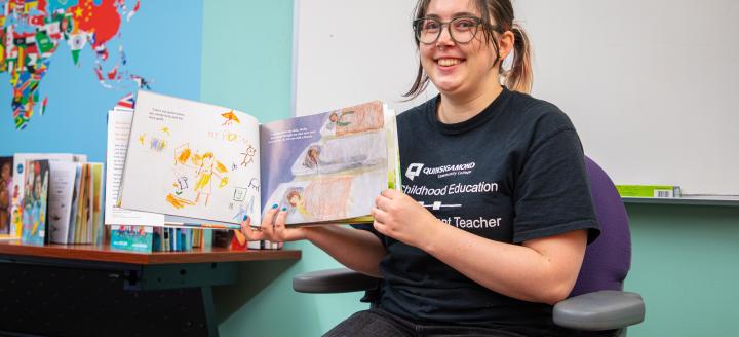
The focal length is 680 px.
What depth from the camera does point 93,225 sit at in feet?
6.79

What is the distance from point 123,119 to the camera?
128 cm

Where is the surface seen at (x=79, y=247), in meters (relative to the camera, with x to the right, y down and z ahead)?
(-0.80, 0.22, 1.88)

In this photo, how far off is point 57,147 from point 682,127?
220cm

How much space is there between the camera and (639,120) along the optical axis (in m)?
1.67

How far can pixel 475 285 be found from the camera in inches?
45.4

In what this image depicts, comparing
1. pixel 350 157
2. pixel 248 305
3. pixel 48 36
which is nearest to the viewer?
pixel 350 157

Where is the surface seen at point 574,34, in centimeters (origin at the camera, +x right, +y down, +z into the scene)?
(52, -34, 174)

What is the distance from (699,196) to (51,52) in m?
2.34

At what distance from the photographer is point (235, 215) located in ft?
4.10

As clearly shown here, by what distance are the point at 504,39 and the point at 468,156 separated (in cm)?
25

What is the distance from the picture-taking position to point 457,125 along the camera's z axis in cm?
125

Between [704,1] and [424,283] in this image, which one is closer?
[424,283]

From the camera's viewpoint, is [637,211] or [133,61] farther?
[133,61]

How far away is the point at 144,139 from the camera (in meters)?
1.19

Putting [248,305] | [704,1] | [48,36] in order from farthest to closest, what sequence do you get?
[48,36] → [248,305] → [704,1]

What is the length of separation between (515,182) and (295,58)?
1.14m

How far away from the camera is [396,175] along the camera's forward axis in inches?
44.2

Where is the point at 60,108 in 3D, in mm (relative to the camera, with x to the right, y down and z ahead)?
(-1200, -233, 2637)

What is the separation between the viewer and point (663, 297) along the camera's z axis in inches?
66.4

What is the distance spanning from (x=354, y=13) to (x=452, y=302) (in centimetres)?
114

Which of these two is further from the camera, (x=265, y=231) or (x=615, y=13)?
(x=615, y=13)

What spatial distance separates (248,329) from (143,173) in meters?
1.18
